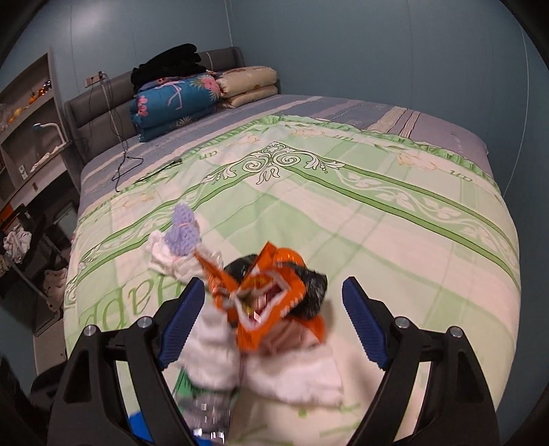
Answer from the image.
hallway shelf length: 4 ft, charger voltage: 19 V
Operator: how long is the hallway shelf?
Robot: The hallway shelf is 4 ft long.
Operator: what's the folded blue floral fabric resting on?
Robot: the bed
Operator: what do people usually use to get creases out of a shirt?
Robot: a clothes iron
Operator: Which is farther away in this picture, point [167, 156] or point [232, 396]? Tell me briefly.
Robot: Point [167, 156].
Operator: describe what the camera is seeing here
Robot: A gripper's two dark jaws reach over a bed with a pale green patterned sheet, where crumpled wrappers, tissues and other items are piled up near the front edge.
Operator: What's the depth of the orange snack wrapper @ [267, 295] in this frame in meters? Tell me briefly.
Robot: The orange snack wrapper @ [267, 295] sits about 0.164 m away.
